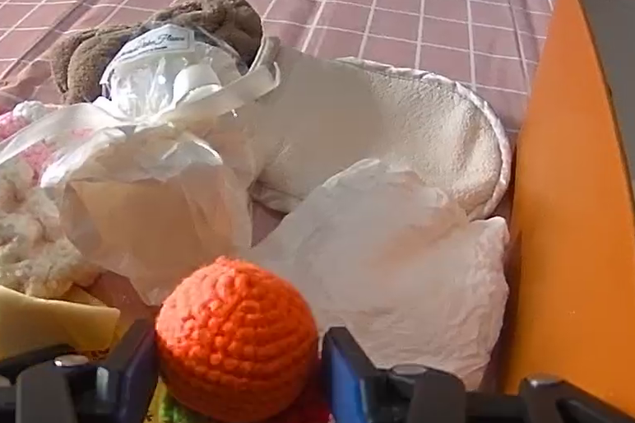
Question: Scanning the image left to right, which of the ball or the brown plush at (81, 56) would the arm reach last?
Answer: the ball

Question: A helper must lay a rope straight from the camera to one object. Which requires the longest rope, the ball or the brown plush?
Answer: the brown plush

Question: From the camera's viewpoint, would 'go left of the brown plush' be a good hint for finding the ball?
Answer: no

